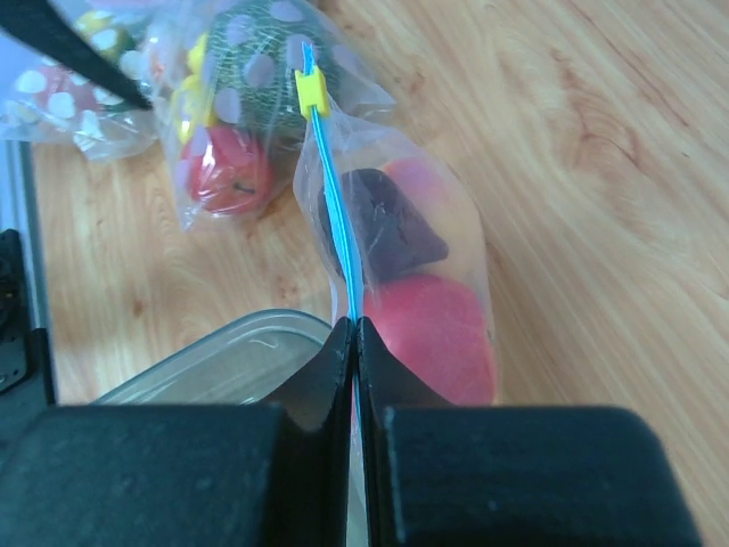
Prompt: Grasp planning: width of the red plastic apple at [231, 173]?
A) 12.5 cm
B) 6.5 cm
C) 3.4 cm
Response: B) 6.5 cm

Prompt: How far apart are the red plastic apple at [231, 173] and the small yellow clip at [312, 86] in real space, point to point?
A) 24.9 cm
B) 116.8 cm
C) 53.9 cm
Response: A) 24.9 cm

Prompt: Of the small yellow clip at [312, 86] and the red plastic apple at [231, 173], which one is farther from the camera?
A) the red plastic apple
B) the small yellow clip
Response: A) the red plastic apple

